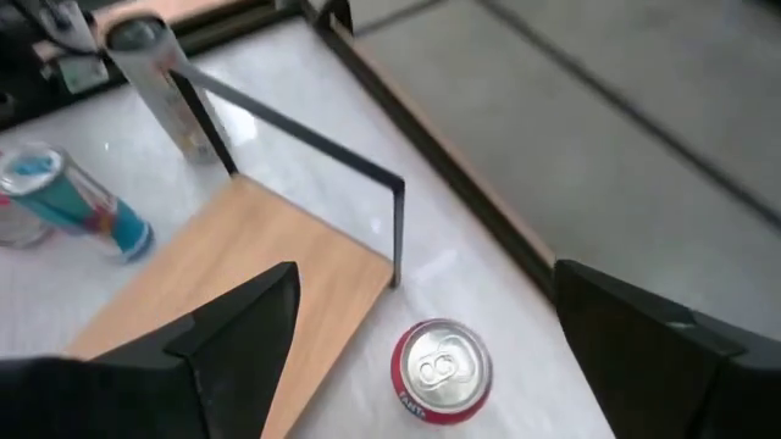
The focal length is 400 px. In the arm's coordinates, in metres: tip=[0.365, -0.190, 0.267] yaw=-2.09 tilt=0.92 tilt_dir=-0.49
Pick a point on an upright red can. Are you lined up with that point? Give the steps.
Upright red can: at (441, 366)
Going straight down, the gripper lands at: (418, 384)
Gap right in the picture: about 0.014 m
Gap up in the picture: about 0.010 m
Picture right, in the arm's axes = (cos(yaw), sin(yaw)) = (cos(-2.09), sin(-2.09)) = (-0.496, -0.868)
Picture up, in the arm's axes = (-sin(yaw), cos(yaw)) = (0.868, -0.496)
Move = gap right * picture right + gap up * picture up = 0.014 * (-0.496, -0.868) + 0.010 * (0.868, -0.496) = (0.002, -0.017) m
Goal = tip + move = (0.365, -0.190) + (0.002, -0.017) = (0.367, -0.207) m
Length of the move = sqrt(0.002^2 + (-0.017)^2) = 0.017 m
Lined up (within 0.02 m)? 0.017 < 0.02, so yes
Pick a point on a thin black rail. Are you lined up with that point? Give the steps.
Thin black rail: at (293, 122)
Going straight down, the gripper lands at: (418, 384)
Gap right in the picture: about -0.080 m
Gap up in the picture: about 0.155 m
Picture right, in the arm's axes = (cos(yaw), sin(yaw)) = (cos(-2.09), sin(-2.09)) = (-0.496, -0.868)
Picture up, in the arm's axes = (-sin(yaw), cos(yaw)) = (0.868, -0.496)
Move = gap right * picture right + gap up * picture up = -0.080 * (-0.496, -0.868) + 0.155 * (0.868, -0.496) = (0.174, -0.007) m
Goal = tip + move = (0.365, -0.190) + (0.174, -0.007) = (0.539, -0.197) m
Length of the move = sqrt(0.174^2 + (-0.007)^2) = 0.174 m
Lined up (within 0.02 m)? 0.174 >= 0.02, so no
